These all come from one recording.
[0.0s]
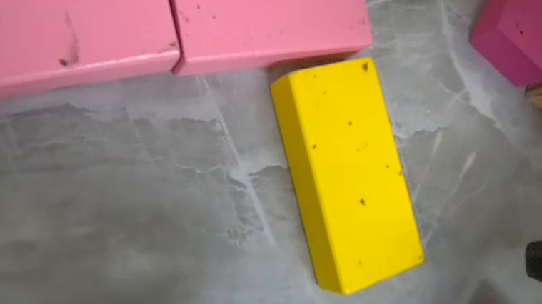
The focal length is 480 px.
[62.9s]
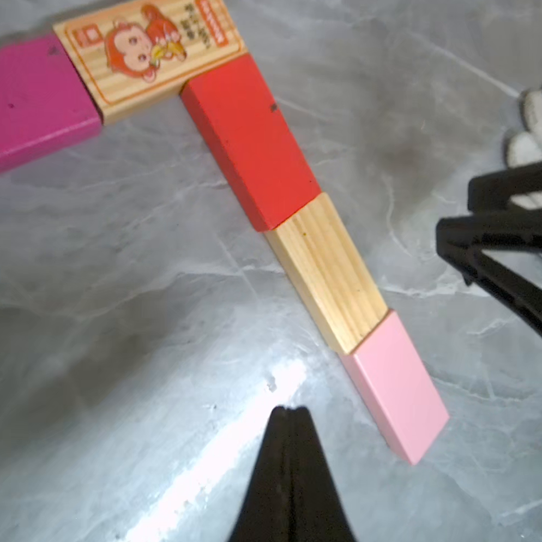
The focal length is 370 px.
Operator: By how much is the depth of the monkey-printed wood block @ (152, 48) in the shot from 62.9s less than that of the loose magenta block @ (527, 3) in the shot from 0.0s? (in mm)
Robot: 50 mm
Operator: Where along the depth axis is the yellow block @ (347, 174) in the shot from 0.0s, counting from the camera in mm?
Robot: 138 mm
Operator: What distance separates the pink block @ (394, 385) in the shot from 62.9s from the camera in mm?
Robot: 164 mm
